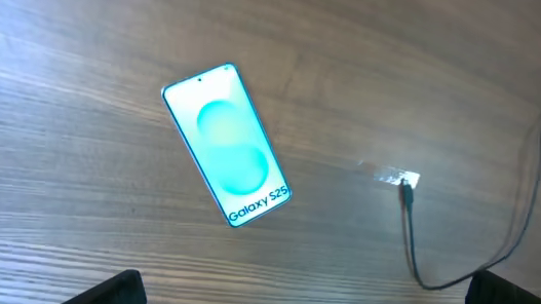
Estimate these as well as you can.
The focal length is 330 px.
> Side of the phone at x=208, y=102 with respect to the end effector: left or right?
left
> The phone: still ahead of the fingertips after they advance 30 cm in the direction they face? Reply YES or NO.
NO
